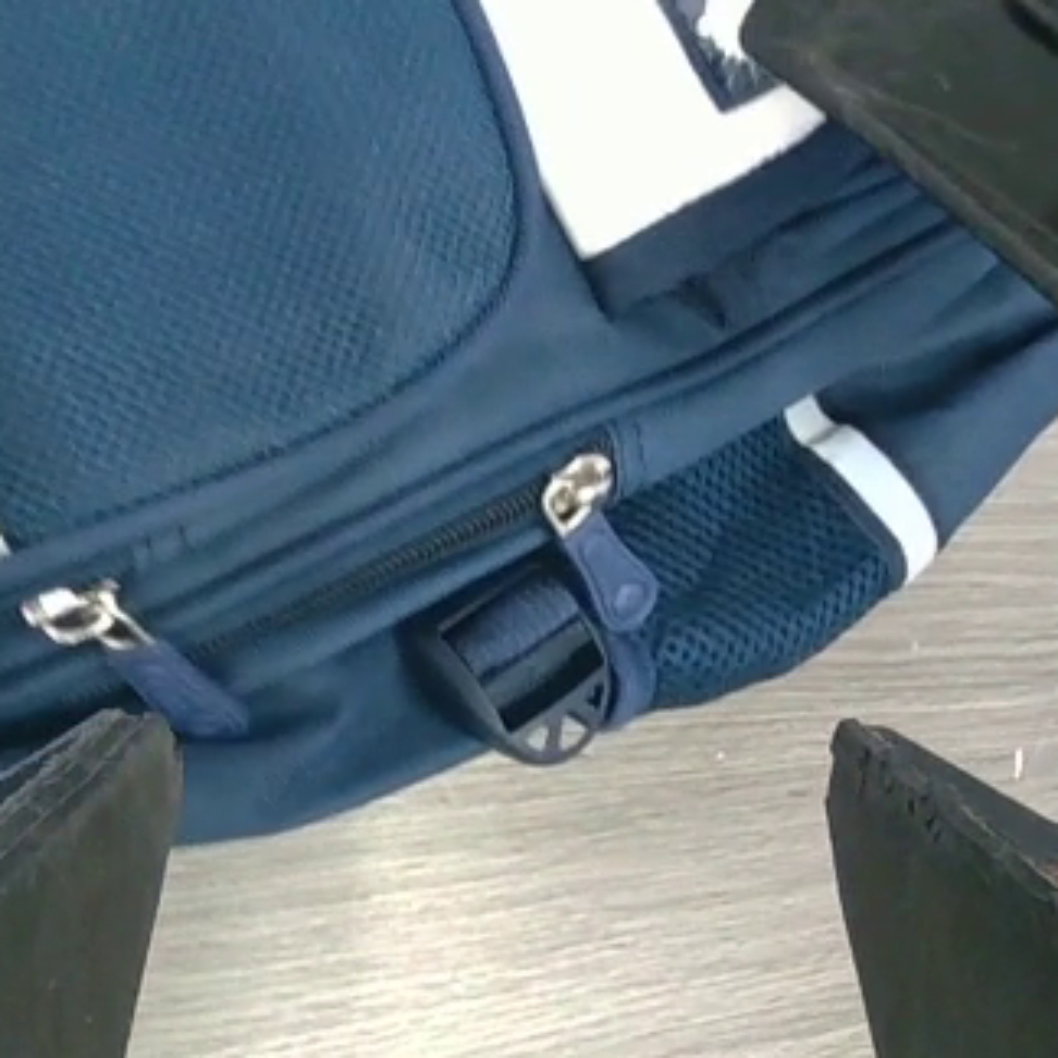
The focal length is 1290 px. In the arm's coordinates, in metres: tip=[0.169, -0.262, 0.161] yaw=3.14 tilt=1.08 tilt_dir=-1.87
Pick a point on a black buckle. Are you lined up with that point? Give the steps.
Black buckle: pixel (520, 684)
Spot straight below the gripper: (283, 767)
Error right in the picture: about 0.044 m
Error up in the picture: about 0.015 m
Picture right, in the arm's axes = (cos(yaw), sin(yaw)) = (cos(3.14), sin(3.14)) = (-1.000, 0.002)
Picture up, in the arm's axes = (-sin(yaw), cos(yaw)) = (-0.002, -1.000)
Move = error right * picture right + error up * picture up = 0.044 * (-1.000, 0.002) + 0.015 * (-0.002, -1.000) = (-0.044, -0.015) m
Target = tip + move = (0.169, -0.262) + (-0.044, -0.015) = (0.125, -0.277) m
Length of the move = sqrt((-0.044)^2 + (-0.015)^2) = 0.046 m
Lined up (within 0.02 m)? 0.046 >= 0.02, so no
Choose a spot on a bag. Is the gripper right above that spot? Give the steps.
Bag: pixel (246, 275)
Spot straight below the gripper: (283, 767)
Error right in the picture: about -0.016 m
Error up in the picture: about 0.074 m
Picture right, in the arm's axes = (cos(yaw), sin(yaw)) = (cos(3.14), sin(3.14)) = (-1.000, 0.002)
Picture up, in the arm's axes = (-sin(yaw), cos(yaw)) = (-0.002, -1.000)
Move = error right * picture right + error up * picture up = -0.016 * (-1.000, 0.002) + 0.074 * (-0.002, -1.000) = (0.016, -0.074) m
Target = tip + move = (0.169, -0.262) + (0.016, -0.074) = (0.185, -0.336) m
Length of the move = sqrt(0.016^2 + (-0.074)^2) = 0.076 m
Lined up (within 0.02 m)? 0.076 >= 0.02, so no
